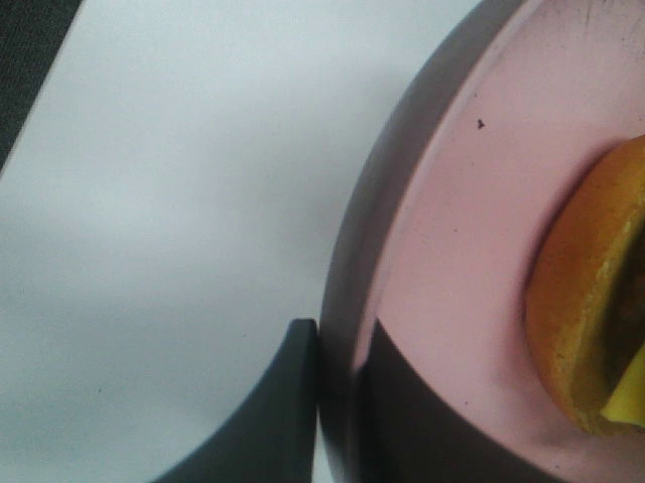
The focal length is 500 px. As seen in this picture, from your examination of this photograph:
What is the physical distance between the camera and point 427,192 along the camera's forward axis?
11.8 cm

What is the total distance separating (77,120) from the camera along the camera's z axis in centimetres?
20.1

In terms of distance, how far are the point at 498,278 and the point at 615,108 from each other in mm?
57

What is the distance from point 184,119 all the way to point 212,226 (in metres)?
0.05

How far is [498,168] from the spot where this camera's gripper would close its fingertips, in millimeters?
64

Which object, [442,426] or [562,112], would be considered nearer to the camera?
[442,426]

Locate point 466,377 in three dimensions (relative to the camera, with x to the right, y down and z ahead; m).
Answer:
(0.040, 0.043, 0.142)

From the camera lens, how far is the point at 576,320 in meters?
0.14

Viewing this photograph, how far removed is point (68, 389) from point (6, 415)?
0.03 m

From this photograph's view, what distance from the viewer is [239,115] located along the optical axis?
23.1 centimetres

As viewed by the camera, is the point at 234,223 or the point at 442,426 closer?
the point at 442,426

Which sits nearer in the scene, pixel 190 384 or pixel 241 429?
pixel 241 429

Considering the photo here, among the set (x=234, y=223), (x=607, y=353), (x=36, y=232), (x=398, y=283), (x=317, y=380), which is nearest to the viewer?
(x=317, y=380)

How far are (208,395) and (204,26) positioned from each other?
0.586 feet

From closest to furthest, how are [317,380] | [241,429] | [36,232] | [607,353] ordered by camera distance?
[241,429], [317,380], [607,353], [36,232]

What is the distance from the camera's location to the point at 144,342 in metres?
0.24

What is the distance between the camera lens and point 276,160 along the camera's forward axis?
9.66 inches

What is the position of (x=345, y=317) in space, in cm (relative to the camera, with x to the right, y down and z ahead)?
(0.4, 1.7, 9.1)

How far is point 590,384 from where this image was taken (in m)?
0.14

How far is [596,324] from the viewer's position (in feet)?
0.45

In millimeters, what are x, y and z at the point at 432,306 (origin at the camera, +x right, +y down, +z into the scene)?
(28, 22, 130)

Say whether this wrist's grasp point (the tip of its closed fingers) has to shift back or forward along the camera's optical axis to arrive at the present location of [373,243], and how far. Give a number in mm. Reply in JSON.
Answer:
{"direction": "back", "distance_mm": 35}

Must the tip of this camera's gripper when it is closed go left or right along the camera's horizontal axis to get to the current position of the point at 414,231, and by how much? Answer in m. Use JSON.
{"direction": "right", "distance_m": 0.022}

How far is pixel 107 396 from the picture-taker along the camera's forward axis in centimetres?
23.5

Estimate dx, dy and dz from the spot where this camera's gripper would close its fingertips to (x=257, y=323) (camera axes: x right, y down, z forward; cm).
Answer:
(-3.4, 2.2, 14.3)

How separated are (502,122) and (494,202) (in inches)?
0.86

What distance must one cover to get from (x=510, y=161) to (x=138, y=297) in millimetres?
173
